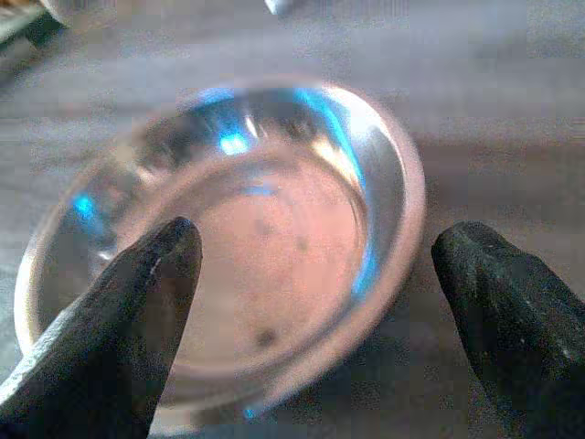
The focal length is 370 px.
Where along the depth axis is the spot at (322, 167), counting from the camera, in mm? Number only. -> 168
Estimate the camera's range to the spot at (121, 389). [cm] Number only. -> 6.1
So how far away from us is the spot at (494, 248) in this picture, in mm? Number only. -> 76
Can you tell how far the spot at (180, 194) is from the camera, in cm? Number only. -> 19.1
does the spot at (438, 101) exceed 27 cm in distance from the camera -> no
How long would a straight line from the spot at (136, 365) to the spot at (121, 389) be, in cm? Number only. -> 0.5
